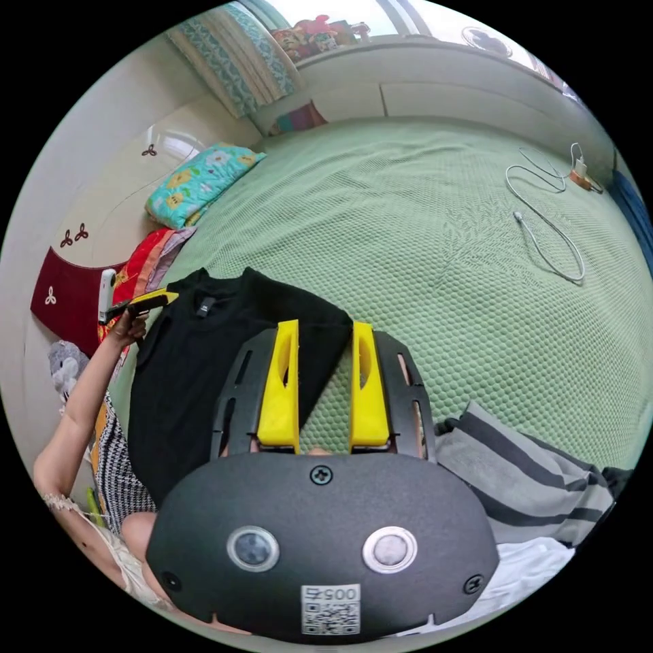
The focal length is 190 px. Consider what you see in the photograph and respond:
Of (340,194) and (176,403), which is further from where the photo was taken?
(340,194)

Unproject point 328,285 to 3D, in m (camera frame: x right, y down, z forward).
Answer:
(0.000, -0.046, 0.198)

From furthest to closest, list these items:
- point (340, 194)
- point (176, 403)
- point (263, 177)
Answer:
point (263, 177) > point (340, 194) > point (176, 403)

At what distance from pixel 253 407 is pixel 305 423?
0.10 meters

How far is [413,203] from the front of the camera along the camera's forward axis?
0.740 ft

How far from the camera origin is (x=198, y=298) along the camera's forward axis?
25.7 centimetres

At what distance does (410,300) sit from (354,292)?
5.5cm

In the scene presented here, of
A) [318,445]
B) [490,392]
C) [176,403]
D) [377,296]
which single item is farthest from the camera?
[176,403]

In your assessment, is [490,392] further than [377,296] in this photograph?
No

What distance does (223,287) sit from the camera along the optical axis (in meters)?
0.25

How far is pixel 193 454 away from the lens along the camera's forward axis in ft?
0.58

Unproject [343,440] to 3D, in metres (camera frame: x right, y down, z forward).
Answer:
(0.011, 0.090, 0.137)

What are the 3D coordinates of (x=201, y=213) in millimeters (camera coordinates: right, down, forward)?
(-472, -427, 529)

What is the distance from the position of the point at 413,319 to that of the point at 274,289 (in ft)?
0.45

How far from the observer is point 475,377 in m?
0.12

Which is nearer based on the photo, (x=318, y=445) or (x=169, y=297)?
(x=318, y=445)

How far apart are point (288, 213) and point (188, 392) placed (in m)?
0.33

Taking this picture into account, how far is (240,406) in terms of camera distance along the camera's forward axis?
0.219 ft

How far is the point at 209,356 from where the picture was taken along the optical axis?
21.5 centimetres

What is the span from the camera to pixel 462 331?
5.28 inches

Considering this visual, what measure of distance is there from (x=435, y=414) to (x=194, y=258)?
1.834 feet

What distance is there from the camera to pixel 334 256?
0.706ft

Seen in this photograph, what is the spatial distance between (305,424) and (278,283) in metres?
0.14
